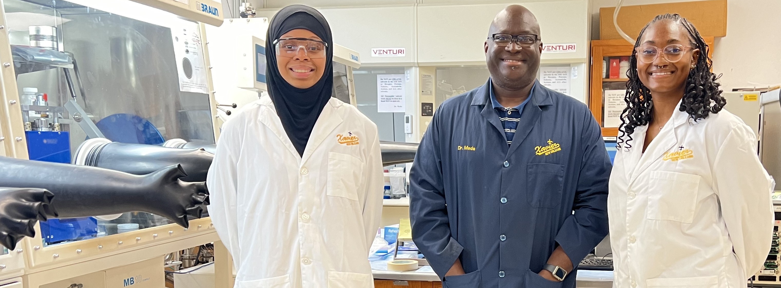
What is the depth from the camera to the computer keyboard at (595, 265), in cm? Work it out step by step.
Edges: (578, 264), (613, 265)
True size across the line of sight ≈ 14.0 cm
Size in the image = √((613 - 578)² + (265 - 264)²) = 35 px
Focal length ≈ 530 px
Depth = focal length · true size / size in the image = 530 · 14.0 / 35 = 212.0 cm
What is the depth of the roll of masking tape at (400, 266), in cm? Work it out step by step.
Edges: (387, 265), (418, 265)
True size across the line of sight ≈ 13.0 cm
Size in the image = 418 - 387 = 31 px
Depth = focal length · true size / size in the image = 530 · 13.0 / 31 = 222.3 cm
